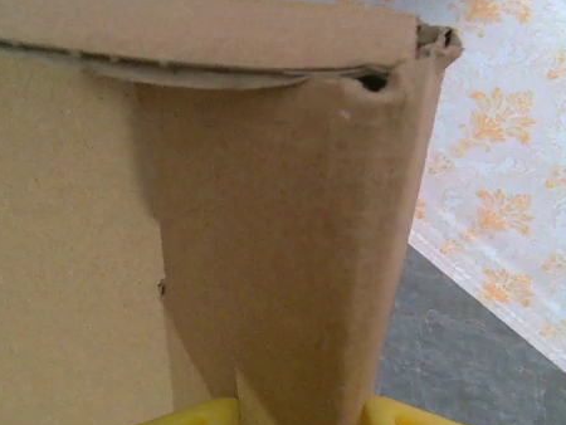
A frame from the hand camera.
Depth estimate for pixel column 320, row 272, please. [inches]

Its depth is about 2.9 inches.

I'm wondering how far pixel column 538, row 104 is from pixel column 320, row 272. [inches]

roughly 14.0 inches

farther from camera: pixel column 208, row 123 than pixel column 560, row 33?

No

Distance of pixel column 458, row 365 from the lens, in inches?

17.7 inches or so.

Which sits in front relative to the camera, pixel column 315, row 60 or pixel column 538, row 104?

Closer: pixel column 315, row 60

